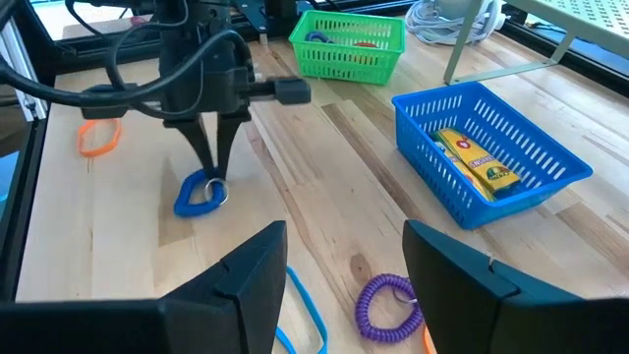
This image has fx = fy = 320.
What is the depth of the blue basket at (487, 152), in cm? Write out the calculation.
Real span ~ 11.8 cm
Edges: (430, 185), (520, 114)
Span in the image = sqrt((520 - 430)**2 + (185 - 114)**2) = 115 px
Distance from the camera = focal length * real span / span in the image = 320 * 11.8 / 115 = 32.8 cm
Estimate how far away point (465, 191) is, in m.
0.258
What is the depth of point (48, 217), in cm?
28.7
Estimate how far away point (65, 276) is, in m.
0.250
